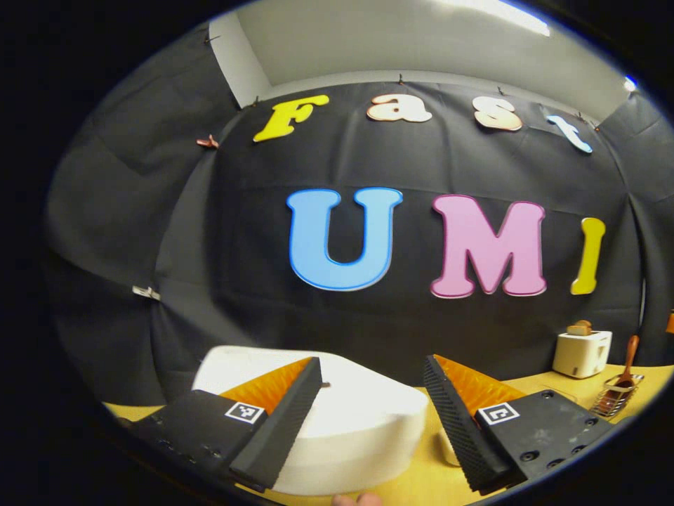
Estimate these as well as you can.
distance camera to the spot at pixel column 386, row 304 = 38.3 centimeters
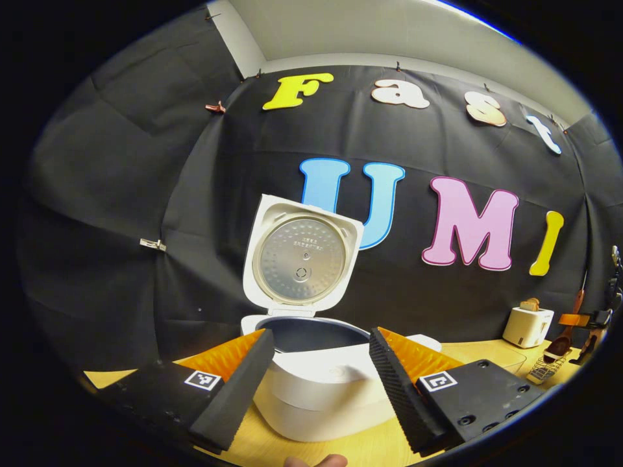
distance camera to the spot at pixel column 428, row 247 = 55.8 centimeters
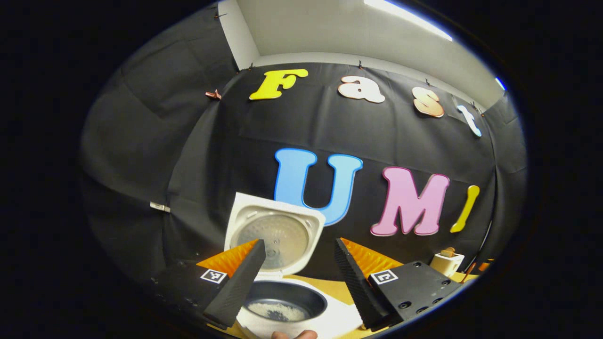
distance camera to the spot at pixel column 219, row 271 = 6.7 centimeters
